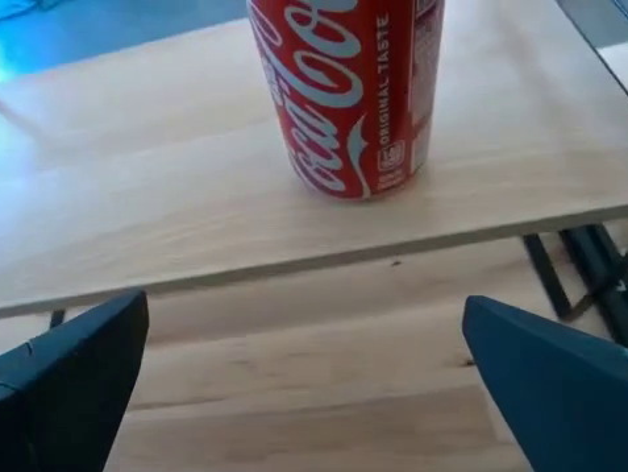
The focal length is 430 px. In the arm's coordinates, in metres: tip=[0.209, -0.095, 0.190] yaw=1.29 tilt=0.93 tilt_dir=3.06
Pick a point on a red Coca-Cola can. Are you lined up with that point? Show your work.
Red Coca-Cola can: pixel (348, 50)
Where the gripper would land if lowered straight down: (372, 421)
Offset right in the picture ≈ 0.016 m (as if seen from straight overhead; perspective puts the point's pixel left of the landing spot)
Offset up in the picture ≈ 0.073 m
Picture right, in the arm's axes = (cos(yaw), sin(yaw)) = (cos(1.29), sin(1.29)) = (0.277, 0.961)
Picture up, in the arm's axes = (-sin(yaw), cos(yaw)) = (-0.961, 0.277)
Move = offset right × picture right + offset up × picture up = 0.016 × (0.277, 0.961) + 0.073 × (-0.961, 0.277) = (-0.066, 0.036) m
Target = tip + move = (0.209, -0.095) + (-0.066, 0.036) = (0.143, -0.059) m
Length of the move = √((-0.066)² + 0.036²) = 0.075 m
Lined up (within 0.02 m)? 0.075 ≥ 0.02, so no
